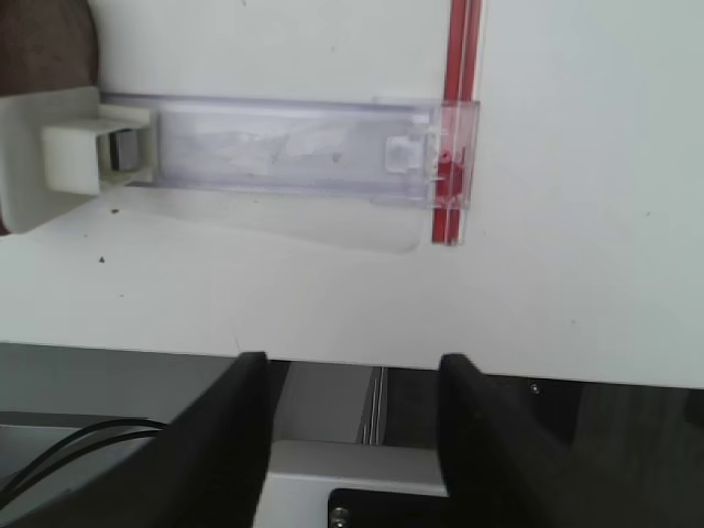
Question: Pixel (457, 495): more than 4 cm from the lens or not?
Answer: Yes.

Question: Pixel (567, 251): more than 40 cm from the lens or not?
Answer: No.

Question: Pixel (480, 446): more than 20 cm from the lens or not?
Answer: No.

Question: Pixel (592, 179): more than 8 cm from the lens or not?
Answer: Yes.

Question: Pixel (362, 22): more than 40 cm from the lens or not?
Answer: No.

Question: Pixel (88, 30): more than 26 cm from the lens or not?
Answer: No.

